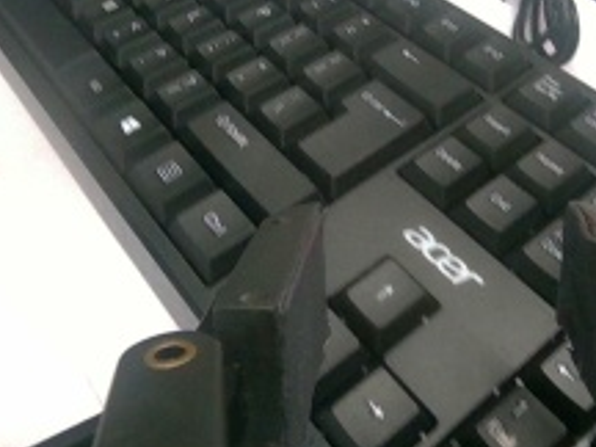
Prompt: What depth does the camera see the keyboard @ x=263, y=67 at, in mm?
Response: Approx. 188 mm.

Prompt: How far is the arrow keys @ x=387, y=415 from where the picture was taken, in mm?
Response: Approx. 120 mm.

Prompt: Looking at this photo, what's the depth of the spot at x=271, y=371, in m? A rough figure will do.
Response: Approx. 0.07 m.

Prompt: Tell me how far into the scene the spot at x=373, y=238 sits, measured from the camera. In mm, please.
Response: Approx. 149 mm.

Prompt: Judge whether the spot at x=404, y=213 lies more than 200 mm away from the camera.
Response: No.

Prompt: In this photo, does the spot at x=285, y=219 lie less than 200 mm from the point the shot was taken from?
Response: Yes.

